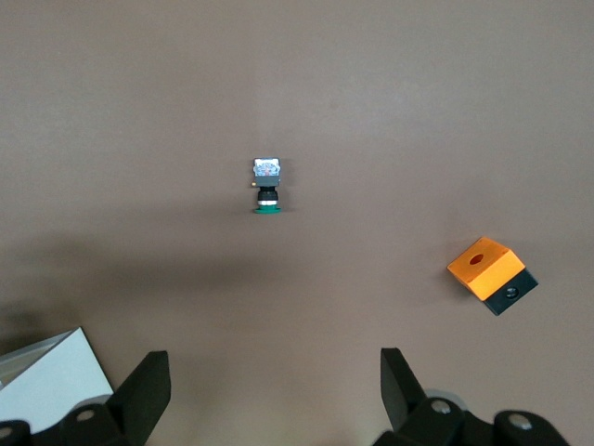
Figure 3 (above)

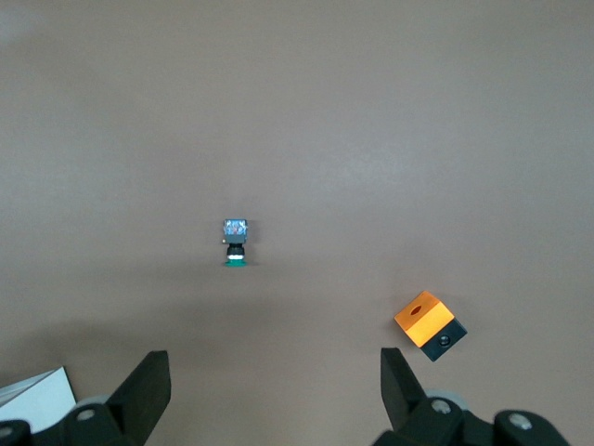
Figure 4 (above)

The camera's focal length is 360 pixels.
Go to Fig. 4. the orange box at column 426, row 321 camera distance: 545 mm
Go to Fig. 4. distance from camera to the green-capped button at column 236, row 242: 591 mm
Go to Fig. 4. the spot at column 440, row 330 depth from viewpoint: 544 mm
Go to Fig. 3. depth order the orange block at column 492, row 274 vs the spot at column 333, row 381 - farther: the spot at column 333, row 381
